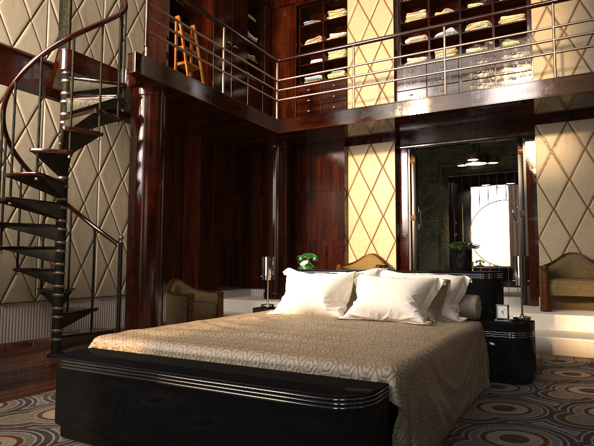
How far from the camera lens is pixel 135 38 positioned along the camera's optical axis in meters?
5.46

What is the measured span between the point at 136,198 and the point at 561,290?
386 cm

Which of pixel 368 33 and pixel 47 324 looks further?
pixel 368 33

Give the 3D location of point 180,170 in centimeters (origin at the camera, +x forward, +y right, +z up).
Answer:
(599, -136, 61)

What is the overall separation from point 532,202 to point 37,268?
4777mm

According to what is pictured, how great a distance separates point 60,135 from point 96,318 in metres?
1.90

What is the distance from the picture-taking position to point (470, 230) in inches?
292

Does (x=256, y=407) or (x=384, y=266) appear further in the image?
(x=384, y=266)

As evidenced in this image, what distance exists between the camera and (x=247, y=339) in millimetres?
2229

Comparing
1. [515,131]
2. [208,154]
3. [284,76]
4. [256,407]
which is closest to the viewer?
[256,407]

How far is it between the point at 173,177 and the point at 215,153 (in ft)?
2.05

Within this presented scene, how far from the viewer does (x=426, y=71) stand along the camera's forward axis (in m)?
5.98

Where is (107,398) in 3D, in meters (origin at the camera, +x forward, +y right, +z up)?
(1.93, -0.71, -0.66)

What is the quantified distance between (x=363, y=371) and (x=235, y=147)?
17.0 ft

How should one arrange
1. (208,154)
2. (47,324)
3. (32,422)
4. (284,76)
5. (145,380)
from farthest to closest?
(284,76), (208,154), (47,324), (32,422), (145,380)

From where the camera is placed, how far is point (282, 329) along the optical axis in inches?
96.5

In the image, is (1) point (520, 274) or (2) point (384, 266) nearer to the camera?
(1) point (520, 274)

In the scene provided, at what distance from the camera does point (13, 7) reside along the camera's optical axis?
14.0 ft

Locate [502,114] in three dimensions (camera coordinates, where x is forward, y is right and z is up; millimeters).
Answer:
(5146, 2057, 1088)

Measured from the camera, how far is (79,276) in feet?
15.6

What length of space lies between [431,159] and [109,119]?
4.85 m

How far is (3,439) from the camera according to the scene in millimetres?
2053

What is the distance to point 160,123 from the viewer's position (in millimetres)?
4415
